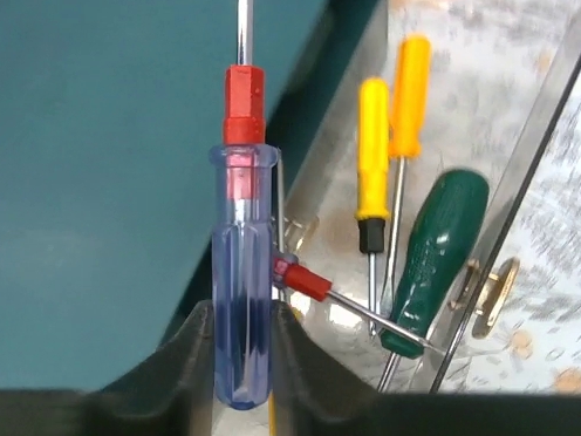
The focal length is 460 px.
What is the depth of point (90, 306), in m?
0.213
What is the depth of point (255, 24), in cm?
21.8
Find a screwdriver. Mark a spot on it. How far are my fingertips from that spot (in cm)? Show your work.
Where the fingertips would meet: at (245, 313), depth: about 14.9 cm
Screwdriver: at (243, 231), depth: about 12.8 cm
Forward = object depth - fingertip depth = 12.8 - 14.9 = -2.1 cm
Right of the fingertips: about -0.1 cm
Down from the fingertips: about -2.5 cm
Total distance = sqrt(forward^2 + right^2 + down^2) = sqrt((-2.1)^2 + (-0.1)^2 + (-2.5)^2) = 3.3 cm
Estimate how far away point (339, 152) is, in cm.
36.0
